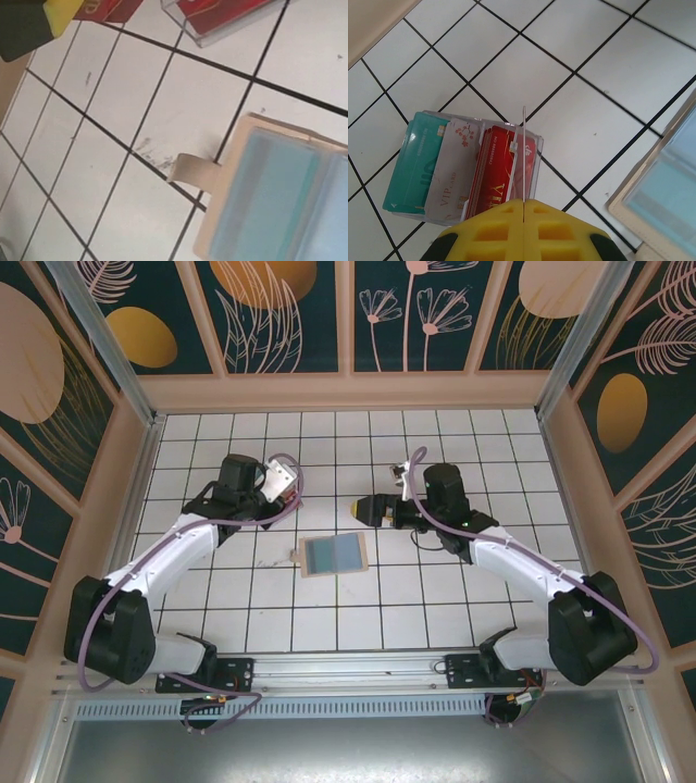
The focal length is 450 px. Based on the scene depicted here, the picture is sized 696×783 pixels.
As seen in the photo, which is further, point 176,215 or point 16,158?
point 16,158

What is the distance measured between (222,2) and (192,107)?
86 mm

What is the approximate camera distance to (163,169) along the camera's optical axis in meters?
0.377

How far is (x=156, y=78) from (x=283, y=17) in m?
0.135

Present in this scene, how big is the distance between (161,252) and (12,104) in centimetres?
38.9

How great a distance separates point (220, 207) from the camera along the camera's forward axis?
1.033 ft

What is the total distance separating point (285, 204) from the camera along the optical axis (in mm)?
279

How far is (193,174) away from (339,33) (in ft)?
0.462

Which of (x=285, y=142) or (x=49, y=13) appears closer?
(x=49, y=13)

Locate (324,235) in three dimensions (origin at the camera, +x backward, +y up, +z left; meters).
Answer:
(-0.257, -0.056, -0.082)

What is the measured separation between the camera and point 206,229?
321 mm

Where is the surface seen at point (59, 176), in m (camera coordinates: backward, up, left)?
(-0.494, -0.050, 0.126)

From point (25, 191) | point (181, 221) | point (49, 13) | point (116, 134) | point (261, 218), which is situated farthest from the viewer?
point (25, 191)

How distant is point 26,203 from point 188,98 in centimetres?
26.8

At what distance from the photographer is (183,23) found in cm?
37.2

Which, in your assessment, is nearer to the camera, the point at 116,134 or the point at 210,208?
the point at 210,208

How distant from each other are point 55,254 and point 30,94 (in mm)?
238

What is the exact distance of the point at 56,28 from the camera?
0.248 m

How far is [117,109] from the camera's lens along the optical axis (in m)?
0.445

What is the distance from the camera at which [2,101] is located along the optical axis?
0.709 metres

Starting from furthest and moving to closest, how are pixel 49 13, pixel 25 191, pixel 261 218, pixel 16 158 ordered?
pixel 16 158 > pixel 25 191 > pixel 261 218 > pixel 49 13

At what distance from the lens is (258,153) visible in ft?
0.992

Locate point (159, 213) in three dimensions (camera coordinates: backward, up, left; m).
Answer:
(-0.367, -0.065, 0.012)
